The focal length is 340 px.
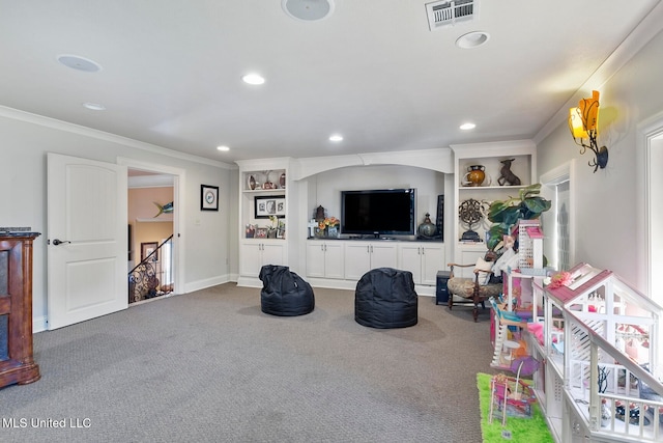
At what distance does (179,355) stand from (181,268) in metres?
2.75

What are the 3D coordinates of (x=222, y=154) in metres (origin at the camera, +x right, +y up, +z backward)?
(-1.75, 1.08, -5.48)

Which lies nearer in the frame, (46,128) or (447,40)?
(447,40)

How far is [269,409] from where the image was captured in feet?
7.18

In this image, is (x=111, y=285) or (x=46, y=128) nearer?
(x=46, y=128)

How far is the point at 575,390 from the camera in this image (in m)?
1.57

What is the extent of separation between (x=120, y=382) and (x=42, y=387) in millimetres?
522

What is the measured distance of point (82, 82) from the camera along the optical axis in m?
2.66

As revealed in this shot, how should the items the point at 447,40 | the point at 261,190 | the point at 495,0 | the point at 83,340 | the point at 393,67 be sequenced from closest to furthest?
1. the point at 495,0
2. the point at 447,40
3. the point at 393,67
4. the point at 83,340
5. the point at 261,190

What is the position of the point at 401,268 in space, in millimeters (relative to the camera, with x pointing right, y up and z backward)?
(1125, -750, -5516)

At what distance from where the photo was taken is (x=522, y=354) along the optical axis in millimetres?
2641

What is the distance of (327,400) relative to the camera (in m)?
2.29

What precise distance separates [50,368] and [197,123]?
2.59 meters

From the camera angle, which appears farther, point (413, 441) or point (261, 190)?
point (261, 190)

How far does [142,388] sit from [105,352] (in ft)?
3.14

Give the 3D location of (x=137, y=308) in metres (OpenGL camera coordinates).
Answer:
(-2.60, -1.17, -4.60)

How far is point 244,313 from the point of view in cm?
436

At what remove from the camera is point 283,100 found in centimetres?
304

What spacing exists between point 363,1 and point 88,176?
391cm

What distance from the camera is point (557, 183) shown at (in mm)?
3676

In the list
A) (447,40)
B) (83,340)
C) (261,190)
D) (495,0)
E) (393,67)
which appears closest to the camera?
(495,0)

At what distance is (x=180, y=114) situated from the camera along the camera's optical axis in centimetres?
344

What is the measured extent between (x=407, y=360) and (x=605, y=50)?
8.60 ft
